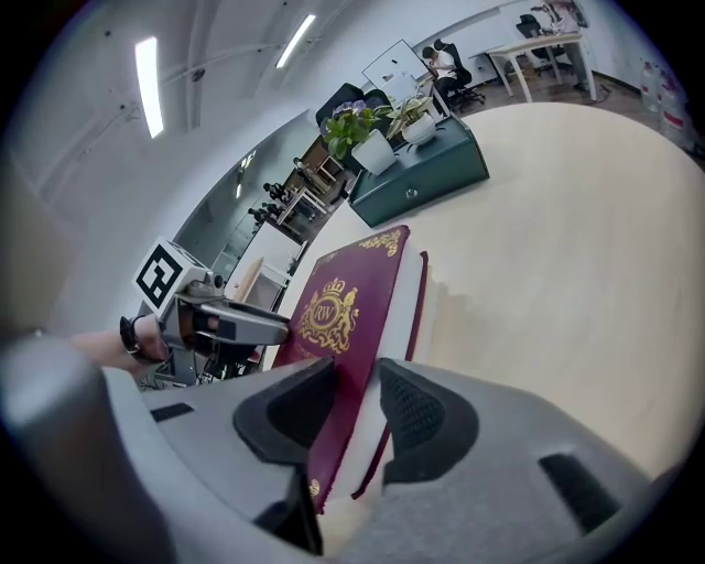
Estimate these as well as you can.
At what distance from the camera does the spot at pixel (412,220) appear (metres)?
The camera is 0.278 m from the spot at pixel (412,220).

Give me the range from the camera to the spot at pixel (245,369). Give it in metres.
Estimated at 2.378 m.

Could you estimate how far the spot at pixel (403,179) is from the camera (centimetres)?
24.7 cm from the camera.

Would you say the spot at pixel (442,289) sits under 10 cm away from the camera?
No.

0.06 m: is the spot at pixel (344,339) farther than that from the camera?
Yes.

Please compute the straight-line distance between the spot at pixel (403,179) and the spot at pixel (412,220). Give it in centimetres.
It comes to 7.4 cm.

